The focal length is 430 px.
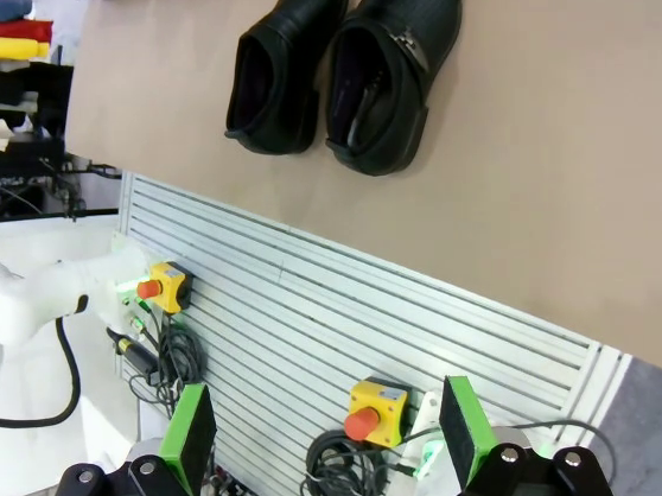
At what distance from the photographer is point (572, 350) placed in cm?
46.7

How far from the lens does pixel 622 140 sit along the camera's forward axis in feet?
1.011

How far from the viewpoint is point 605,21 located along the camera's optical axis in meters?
0.296

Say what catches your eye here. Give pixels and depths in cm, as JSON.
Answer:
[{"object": "slatted white panel", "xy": [332, 319], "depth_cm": 65.9}]

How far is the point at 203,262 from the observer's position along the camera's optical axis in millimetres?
814

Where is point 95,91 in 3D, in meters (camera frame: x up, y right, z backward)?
(0.325, -0.478, -0.754)

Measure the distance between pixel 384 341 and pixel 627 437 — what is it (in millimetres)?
1033

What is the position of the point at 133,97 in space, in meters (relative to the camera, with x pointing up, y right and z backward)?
(0.267, -0.345, -0.675)

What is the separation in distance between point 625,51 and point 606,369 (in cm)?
36.4

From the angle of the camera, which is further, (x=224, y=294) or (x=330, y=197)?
(x=224, y=294)

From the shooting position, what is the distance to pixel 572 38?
317 mm

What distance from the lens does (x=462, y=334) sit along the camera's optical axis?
1.794ft

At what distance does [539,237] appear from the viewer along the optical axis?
362mm

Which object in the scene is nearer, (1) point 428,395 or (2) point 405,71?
(2) point 405,71

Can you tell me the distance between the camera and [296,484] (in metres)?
0.749

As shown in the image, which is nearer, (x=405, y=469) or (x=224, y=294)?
(x=405, y=469)

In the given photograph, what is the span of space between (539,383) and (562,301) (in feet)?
0.632

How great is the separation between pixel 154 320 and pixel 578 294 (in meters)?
0.805
